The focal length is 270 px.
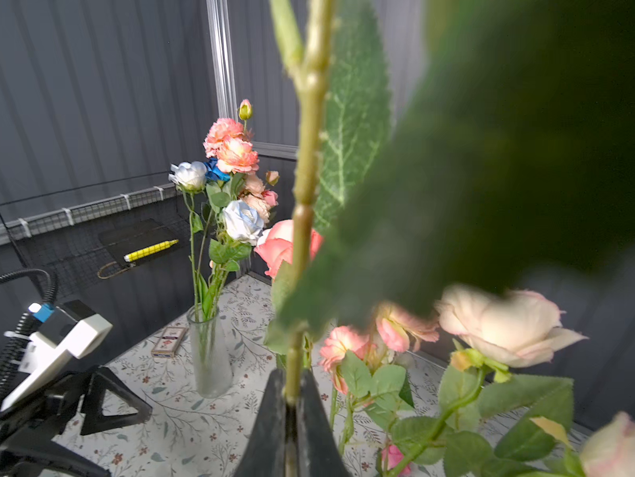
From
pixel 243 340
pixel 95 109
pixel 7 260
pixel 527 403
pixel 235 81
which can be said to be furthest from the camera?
pixel 235 81

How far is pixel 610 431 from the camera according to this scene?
0.165 metres

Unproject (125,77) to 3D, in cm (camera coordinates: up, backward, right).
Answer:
(36.2, -59.1, -46.1)

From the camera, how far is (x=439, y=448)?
226 mm

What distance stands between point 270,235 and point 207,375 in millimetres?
500

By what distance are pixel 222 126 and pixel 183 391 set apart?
0.569 meters

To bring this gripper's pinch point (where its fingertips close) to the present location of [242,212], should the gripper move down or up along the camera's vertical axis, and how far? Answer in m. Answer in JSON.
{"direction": "up", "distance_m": 0.089}

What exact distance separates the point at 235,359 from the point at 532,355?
66.3cm

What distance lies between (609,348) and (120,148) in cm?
110.7

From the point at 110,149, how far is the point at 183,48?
32.9cm

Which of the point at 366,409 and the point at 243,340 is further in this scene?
the point at 243,340

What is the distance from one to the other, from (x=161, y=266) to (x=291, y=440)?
2.839 ft

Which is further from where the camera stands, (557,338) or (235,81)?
(235,81)

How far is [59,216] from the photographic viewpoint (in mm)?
532

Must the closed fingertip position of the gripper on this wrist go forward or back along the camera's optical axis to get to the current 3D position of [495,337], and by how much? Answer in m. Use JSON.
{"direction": "forward", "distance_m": 0.098}

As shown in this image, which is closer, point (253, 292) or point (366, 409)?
point (366, 409)

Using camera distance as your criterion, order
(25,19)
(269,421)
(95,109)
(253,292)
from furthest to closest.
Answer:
(253,292)
(95,109)
(25,19)
(269,421)

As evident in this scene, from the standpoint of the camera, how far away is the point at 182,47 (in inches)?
27.11

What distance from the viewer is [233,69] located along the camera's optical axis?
2.622 ft

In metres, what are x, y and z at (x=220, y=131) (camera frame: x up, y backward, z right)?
(0.183, -0.471, -0.181)

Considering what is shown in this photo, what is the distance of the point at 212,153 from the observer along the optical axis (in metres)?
0.543

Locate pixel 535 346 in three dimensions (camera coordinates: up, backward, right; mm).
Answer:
(-64, -186, 138)

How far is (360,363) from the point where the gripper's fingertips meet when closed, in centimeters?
16.9

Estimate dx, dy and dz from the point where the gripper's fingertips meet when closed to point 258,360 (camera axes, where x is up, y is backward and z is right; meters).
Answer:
(-0.252, -0.603, -0.148)

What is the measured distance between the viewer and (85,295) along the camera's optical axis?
0.632 m

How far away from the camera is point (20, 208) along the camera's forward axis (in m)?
0.488

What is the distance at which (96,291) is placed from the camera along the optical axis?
652mm
